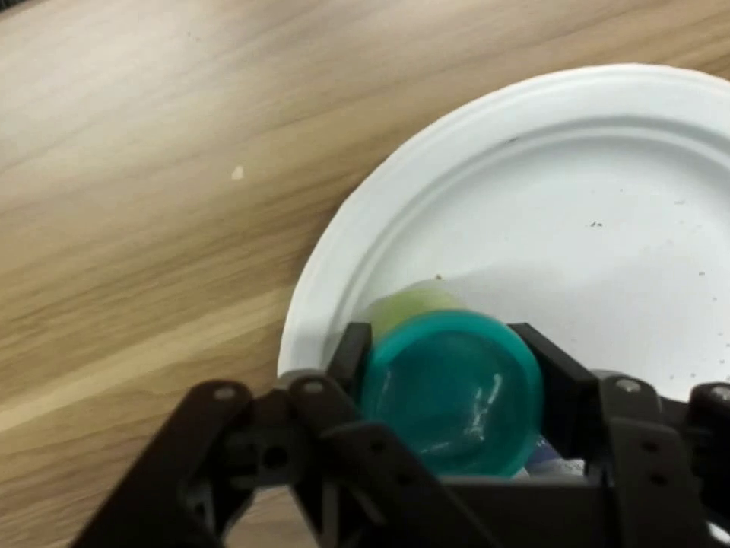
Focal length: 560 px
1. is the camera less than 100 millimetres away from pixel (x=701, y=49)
No
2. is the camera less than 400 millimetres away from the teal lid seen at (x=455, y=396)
Yes
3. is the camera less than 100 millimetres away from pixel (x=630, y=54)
No
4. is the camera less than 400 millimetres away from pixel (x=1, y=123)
Yes
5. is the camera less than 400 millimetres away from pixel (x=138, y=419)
Yes
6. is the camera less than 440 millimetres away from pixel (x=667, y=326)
Yes
